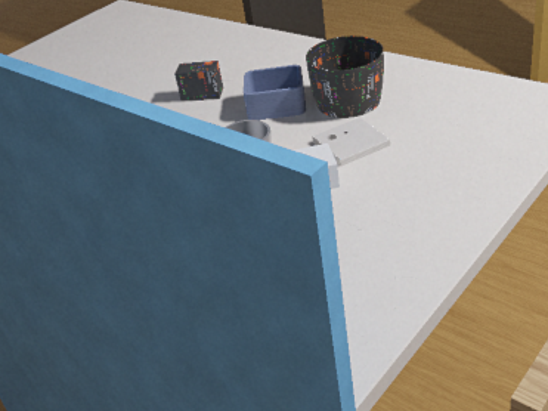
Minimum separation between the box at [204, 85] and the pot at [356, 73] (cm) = 17.4 centimetres
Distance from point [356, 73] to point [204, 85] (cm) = 29.8 centimetres
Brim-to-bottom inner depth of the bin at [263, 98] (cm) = 4.5 centimetres
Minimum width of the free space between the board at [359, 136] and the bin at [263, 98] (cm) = 8.8 centimetres
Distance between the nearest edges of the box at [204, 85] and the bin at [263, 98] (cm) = 5.5 centimetres
